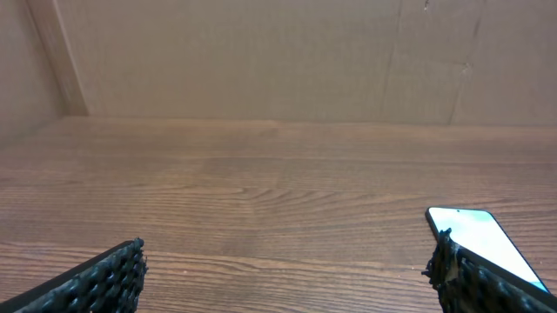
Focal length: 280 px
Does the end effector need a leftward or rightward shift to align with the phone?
Right.

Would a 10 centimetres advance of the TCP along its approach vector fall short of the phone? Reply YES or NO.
YES.

